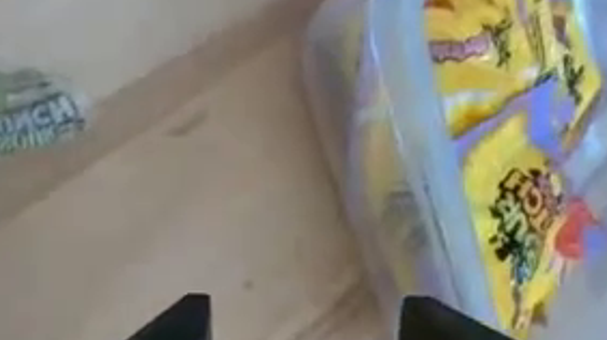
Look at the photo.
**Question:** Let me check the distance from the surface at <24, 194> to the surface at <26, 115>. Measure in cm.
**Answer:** 2.2 cm.

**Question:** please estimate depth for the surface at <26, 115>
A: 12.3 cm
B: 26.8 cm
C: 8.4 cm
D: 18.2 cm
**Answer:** D

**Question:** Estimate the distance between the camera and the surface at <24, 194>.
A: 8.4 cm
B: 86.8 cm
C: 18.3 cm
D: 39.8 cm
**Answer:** C

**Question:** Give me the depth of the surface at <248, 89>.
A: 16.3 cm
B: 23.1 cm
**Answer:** B

